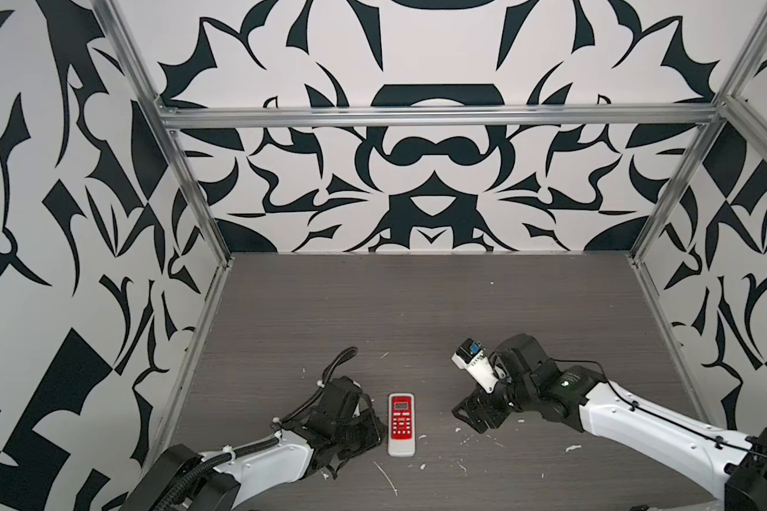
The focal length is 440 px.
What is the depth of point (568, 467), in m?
0.871
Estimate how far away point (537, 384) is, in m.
0.648
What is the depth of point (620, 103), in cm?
94.9
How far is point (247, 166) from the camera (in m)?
1.055
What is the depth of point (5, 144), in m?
0.602
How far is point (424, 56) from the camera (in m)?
0.869
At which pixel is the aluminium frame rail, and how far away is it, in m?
(415, 117), 0.968 m
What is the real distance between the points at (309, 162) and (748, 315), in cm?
100.0
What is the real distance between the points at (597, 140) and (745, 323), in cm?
50.2
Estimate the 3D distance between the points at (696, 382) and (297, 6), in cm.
116.7
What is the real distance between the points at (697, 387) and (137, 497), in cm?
111.3
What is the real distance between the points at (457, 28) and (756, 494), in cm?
84.5
